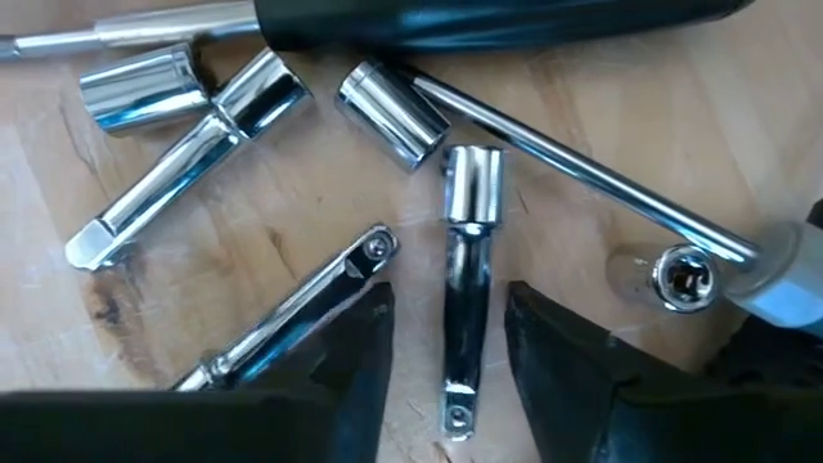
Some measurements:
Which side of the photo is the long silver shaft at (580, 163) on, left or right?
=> Right
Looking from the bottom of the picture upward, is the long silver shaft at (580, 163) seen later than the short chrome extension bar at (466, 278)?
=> Yes
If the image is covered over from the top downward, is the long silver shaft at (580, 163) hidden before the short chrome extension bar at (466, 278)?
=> Yes
